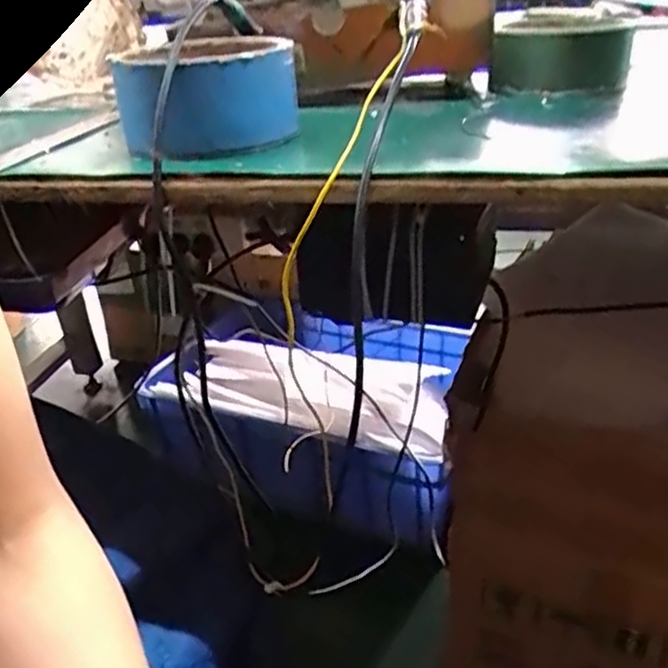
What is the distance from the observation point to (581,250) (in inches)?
43.62

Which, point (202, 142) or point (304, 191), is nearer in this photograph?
point (304, 191)

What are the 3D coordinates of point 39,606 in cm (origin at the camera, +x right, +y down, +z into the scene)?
(-12.1, 11.2, 28.4)

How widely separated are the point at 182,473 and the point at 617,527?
2.660 feet

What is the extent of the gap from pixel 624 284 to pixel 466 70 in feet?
1.894

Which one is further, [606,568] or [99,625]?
[606,568]

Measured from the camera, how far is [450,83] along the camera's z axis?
25.27 inches

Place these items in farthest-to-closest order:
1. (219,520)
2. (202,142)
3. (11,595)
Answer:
(219,520) > (202,142) > (11,595)

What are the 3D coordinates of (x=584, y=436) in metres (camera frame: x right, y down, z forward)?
(0.249, 0.102, 0.687)

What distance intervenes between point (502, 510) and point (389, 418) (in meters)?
0.398

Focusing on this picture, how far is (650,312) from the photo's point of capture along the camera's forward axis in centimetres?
52.6

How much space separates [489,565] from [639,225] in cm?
49.0

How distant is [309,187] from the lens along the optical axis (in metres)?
0.397

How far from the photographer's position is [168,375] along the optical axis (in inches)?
50.22

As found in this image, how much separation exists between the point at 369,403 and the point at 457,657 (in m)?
0.426

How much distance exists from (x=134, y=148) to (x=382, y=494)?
786 mm

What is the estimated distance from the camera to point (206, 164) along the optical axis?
43.9cm

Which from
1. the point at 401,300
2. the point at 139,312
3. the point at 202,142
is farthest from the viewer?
the point at 139,312

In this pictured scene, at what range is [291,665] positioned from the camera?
951 mm

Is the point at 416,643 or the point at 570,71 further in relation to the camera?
the point at 416,643

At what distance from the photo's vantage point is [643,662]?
76.4 centimetres

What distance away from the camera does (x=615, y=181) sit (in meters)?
0.358

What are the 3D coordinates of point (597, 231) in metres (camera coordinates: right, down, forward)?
(0.394, -0.153, 1.031)
